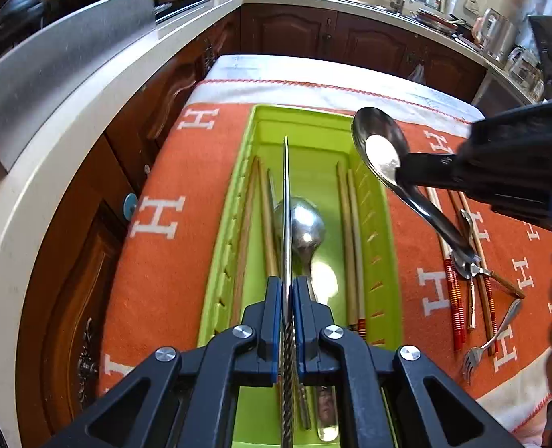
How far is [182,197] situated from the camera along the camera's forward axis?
0.717 ft

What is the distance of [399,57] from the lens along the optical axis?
2.443 ft

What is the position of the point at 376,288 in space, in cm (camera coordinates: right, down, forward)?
(7.2, 4.6, 16.2)

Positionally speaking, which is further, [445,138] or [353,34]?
[353,34]

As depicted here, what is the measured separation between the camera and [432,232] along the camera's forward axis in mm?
218

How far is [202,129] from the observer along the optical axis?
10.70 inches

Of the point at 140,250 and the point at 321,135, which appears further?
the point at 321,135

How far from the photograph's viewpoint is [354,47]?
0.746 meters

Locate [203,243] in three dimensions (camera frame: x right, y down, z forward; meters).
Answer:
(-0.060, 0.016, 0.196)

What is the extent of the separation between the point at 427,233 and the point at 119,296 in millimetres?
290

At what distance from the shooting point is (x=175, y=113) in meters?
0.391

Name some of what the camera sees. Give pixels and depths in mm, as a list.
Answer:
- chopsticks [349, 231]: 205 mm
- long green plastic tray [303, 119]: 237 mm
- cloth [171, 175]: 232 mm
- steel spoon [383, 143]: 152 mm

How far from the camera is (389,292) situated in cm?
14.4

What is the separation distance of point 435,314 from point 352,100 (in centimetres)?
31.7

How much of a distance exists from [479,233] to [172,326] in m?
0.331

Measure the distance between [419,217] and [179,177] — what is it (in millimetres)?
250

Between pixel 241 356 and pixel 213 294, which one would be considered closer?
pixel 241 356

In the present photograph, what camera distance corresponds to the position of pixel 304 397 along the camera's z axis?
134 mm
